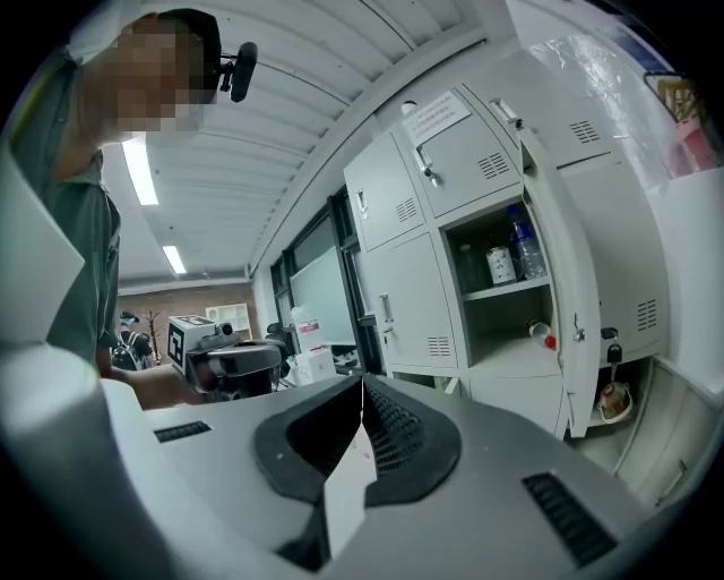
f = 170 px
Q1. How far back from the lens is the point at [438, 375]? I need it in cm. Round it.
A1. 49

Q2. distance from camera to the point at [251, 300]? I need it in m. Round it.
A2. 3.98

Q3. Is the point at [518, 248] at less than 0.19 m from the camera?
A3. No.

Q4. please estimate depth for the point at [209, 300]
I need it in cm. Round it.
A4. 332

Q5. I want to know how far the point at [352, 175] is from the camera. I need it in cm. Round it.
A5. 68

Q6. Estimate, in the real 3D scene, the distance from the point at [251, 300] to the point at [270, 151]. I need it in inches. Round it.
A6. 145

